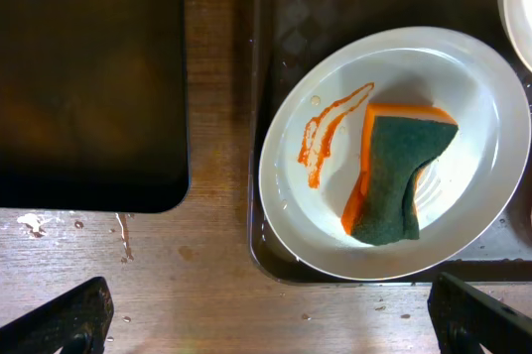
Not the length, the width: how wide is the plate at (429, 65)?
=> 7.5 in
